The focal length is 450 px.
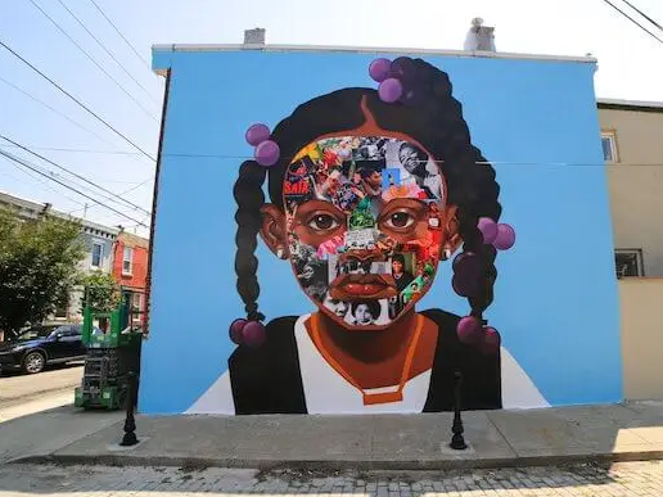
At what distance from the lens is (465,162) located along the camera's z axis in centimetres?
883

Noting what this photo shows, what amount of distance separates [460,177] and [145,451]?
277 inches

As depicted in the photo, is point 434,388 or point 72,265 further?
point 72,265

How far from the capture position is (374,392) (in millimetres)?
8367

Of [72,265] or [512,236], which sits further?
[72,265]

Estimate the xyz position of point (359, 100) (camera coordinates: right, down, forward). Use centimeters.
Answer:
(57, -297, 898)

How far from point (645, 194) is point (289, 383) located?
945cm

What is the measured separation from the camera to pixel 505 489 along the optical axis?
16.8ft

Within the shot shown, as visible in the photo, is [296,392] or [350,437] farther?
[296,392]

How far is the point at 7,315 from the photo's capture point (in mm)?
16970

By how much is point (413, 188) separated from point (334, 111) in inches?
86.9

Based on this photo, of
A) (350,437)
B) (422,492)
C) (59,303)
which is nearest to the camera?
(422,492)

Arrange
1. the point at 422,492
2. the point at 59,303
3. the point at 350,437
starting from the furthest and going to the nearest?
the point at 59,303 → the point at 350,437 → the point at 422,492

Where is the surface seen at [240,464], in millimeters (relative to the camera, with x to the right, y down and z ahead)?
(-1198, 2889, 6216)

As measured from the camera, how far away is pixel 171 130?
9.15m

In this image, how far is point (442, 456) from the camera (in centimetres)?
600

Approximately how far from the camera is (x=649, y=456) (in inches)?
232

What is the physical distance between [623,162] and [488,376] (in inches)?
257

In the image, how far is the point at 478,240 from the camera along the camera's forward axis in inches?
340

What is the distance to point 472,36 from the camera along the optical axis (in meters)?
9.76

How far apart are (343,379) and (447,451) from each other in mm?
2654

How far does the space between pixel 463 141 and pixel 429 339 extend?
3982 millimetres

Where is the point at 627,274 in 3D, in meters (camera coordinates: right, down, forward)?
(7.12, 0.62, 10.34)
